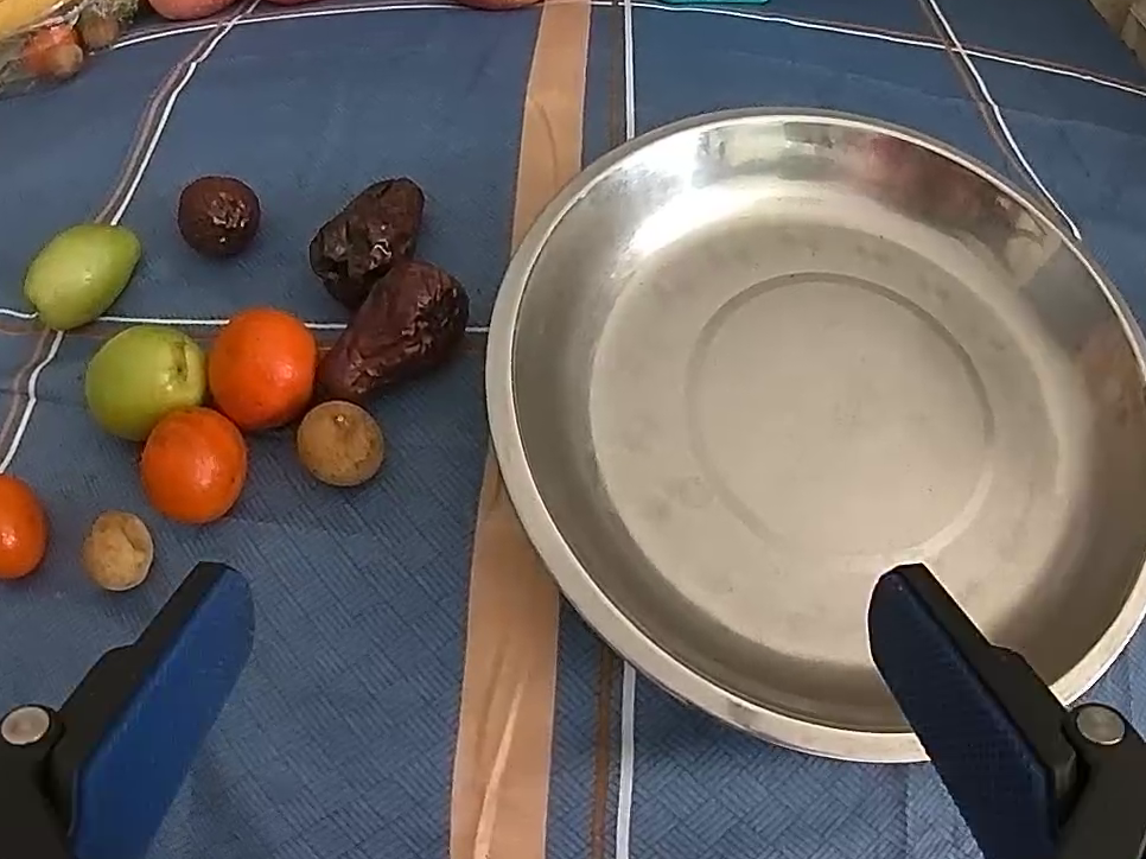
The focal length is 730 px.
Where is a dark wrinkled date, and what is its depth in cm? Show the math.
Location: (412, 324)
Opposite edges: (356, 315), (432, 369)
Apparent size = sqrt((432 - 356)^2 + (369 - 315)^2) = 93 px
Actual size ≈ 3.0 cm
Distance from the camera = focal length * actual size / apparent size = 730 * 3.0 / 93 = 23.5 cm
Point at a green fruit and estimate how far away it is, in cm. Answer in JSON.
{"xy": [82, 271], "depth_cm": 23.8}
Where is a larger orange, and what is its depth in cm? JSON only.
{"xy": [260, 367], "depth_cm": 21.0}
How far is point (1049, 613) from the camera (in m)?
0.175
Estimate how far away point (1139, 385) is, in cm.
19.2
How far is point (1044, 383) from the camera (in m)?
0.224
